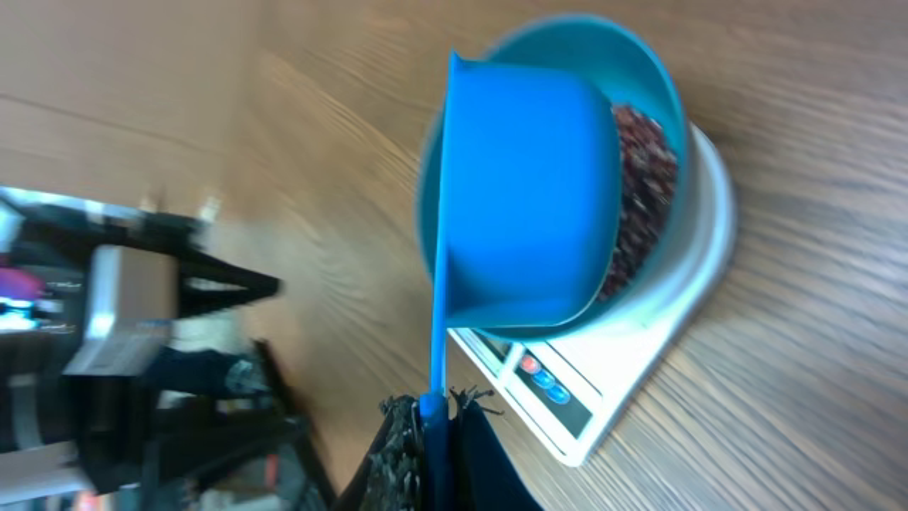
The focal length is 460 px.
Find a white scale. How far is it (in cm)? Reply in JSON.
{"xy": [569, 378], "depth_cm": 29.7}
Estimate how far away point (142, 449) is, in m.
0.213
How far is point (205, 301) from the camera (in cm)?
30.0
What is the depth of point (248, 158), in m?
0.836
